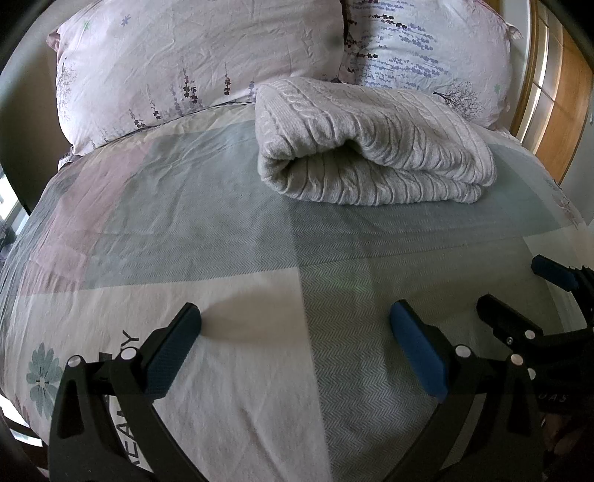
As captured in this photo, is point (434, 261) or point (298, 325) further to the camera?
point (434, 261)

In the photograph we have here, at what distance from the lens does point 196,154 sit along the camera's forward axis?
0.212 metres

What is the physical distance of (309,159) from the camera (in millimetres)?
152

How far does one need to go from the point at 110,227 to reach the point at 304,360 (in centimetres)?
19.1

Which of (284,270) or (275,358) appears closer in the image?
(275,358)

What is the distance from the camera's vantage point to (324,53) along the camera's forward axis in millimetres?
257

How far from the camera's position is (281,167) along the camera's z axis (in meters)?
0.139

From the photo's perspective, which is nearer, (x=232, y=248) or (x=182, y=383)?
(x=182, y=383)

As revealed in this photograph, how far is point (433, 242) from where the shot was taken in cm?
15.0

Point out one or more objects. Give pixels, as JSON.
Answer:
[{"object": "light grey cable-knit sweater", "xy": [371, 148]}]

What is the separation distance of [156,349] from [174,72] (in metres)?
0.350

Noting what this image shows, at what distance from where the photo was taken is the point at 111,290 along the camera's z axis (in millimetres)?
115

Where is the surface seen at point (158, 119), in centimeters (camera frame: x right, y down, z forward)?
(-22.3, -20.8, 27.8)

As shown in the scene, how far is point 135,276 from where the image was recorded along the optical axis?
12.2 centimetres

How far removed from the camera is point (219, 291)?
4.76 inches

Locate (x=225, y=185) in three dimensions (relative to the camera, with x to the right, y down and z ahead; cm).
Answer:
(-5.8, -5.1, 17.8)

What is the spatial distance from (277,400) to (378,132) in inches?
6.38

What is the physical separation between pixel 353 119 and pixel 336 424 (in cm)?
16.6
